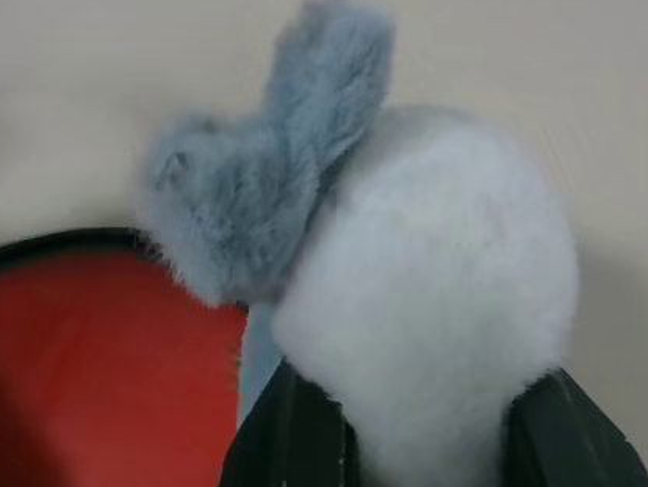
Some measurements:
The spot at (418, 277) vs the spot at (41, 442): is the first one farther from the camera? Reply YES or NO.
NO.
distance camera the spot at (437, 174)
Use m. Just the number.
0.070
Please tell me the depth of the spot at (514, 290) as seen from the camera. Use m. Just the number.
0.068
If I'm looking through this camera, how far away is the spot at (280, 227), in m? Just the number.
0.067
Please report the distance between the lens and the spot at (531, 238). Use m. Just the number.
0.071
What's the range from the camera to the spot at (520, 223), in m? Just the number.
0.071
